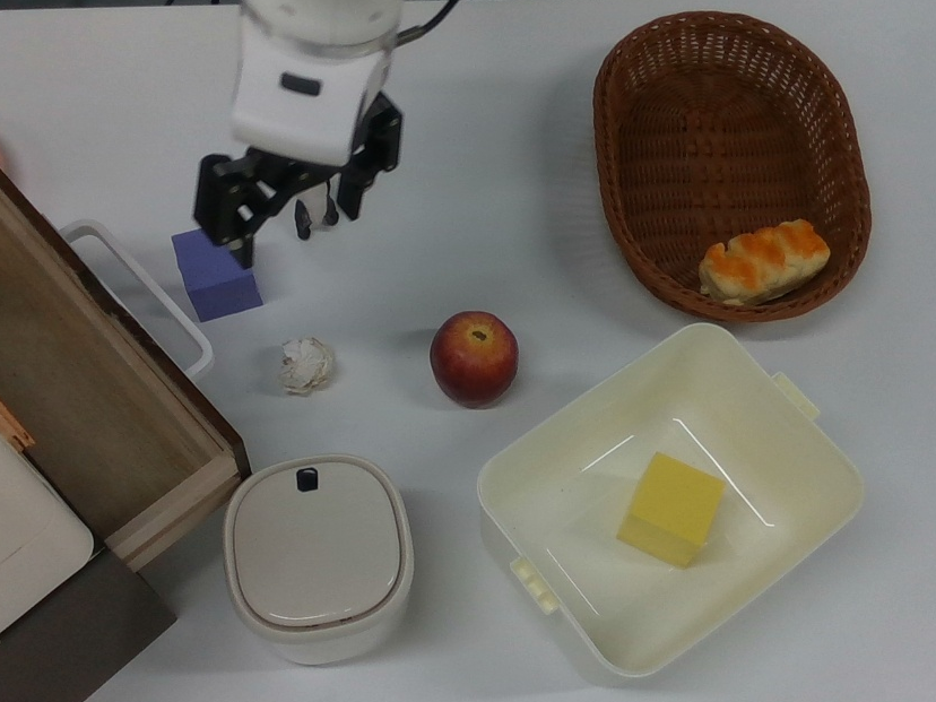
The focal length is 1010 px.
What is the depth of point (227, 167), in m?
0.62
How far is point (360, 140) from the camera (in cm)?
61.9
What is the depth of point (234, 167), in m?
0.62
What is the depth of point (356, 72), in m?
0.53
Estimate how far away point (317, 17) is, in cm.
51.0
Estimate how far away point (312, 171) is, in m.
0.66
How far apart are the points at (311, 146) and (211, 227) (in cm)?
14.5
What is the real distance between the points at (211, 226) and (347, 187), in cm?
12.0
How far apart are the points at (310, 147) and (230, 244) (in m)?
0.18
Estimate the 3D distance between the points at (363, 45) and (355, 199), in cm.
20.0
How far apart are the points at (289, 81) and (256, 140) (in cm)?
3.5
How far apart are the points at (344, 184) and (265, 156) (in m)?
0.11
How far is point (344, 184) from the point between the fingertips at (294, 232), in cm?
5.0
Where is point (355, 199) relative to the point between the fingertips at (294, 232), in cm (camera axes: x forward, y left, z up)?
-0.5, -4.5, 2.3
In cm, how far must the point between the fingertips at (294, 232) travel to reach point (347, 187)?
5.0
